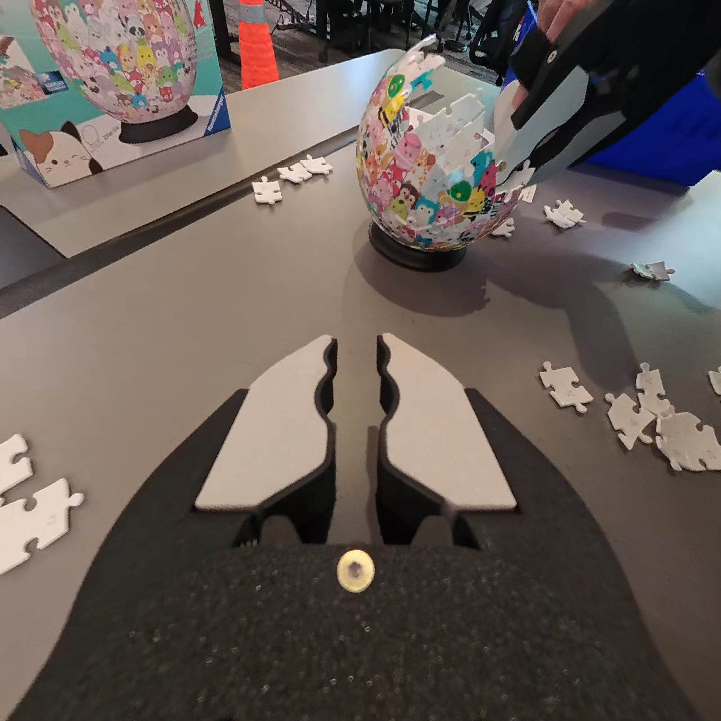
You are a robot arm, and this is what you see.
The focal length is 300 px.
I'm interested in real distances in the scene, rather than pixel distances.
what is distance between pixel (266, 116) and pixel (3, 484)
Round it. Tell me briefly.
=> Around 43 centimetres, point to point.
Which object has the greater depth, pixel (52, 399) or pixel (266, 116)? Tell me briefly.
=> Pixel (266, 116), it's more distant.
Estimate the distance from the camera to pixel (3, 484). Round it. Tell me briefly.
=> Roughly 14 centimetres from the viewpoint.
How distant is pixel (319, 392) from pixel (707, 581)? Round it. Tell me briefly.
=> Roughly 23 centimetres in a straight line.
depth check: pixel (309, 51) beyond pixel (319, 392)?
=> yes
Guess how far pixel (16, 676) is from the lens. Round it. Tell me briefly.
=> That's 11 centimetres.
